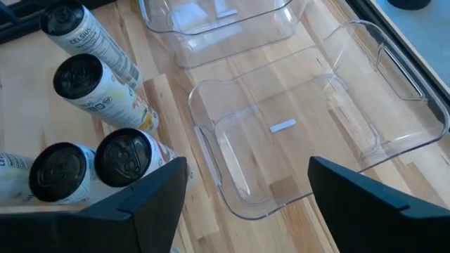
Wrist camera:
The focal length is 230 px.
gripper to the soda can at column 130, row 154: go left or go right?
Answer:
Left.
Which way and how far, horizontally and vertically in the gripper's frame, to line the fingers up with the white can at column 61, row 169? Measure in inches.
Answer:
6.5 in to the left; 2.1 in down.
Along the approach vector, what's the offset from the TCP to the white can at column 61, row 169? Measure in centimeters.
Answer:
8.4 cm.
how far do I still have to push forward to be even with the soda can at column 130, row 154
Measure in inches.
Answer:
3.4 in.
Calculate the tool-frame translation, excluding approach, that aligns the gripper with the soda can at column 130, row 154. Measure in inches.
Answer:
3.9 in to the left; 1.6 in down.
